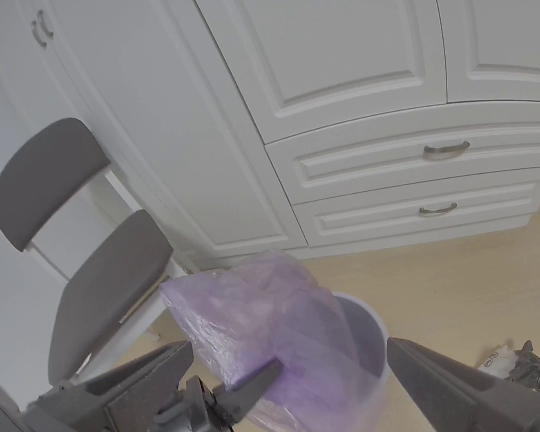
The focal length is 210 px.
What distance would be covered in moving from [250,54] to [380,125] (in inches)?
11.29

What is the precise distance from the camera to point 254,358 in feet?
0.579

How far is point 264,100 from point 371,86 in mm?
209

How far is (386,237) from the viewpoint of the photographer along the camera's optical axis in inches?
23.52

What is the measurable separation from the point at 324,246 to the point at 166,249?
0.493 metres

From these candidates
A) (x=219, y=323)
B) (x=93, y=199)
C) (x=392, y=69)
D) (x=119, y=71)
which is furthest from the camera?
(x=93, y=199)

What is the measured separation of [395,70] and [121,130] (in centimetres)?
65.0

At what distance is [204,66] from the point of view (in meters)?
0.369

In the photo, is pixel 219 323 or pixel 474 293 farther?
pixel 474 293

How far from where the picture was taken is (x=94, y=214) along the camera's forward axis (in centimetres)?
77.6

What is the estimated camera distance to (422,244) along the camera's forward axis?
58.5 cm

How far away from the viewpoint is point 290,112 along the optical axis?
1.345 feet

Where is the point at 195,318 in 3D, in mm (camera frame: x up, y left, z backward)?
(-98, 74, -185)

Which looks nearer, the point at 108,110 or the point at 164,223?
the point at 108,110

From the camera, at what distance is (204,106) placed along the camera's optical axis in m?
0.428

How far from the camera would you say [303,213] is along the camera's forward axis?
0.589 meters

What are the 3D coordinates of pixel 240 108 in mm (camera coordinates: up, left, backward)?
(224, 63, -422)

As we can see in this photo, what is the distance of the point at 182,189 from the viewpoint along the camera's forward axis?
60.9 centimetres

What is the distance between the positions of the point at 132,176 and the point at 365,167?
26.17 inches

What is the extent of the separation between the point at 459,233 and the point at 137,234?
90.8 cm

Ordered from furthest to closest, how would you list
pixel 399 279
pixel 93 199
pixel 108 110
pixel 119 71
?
pixel 93 199
pixel 399 279
pixel 108 110
pixel 119 71

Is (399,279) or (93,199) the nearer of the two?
(399,279)

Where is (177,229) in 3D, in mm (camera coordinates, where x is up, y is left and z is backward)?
(-43, 341, -747)
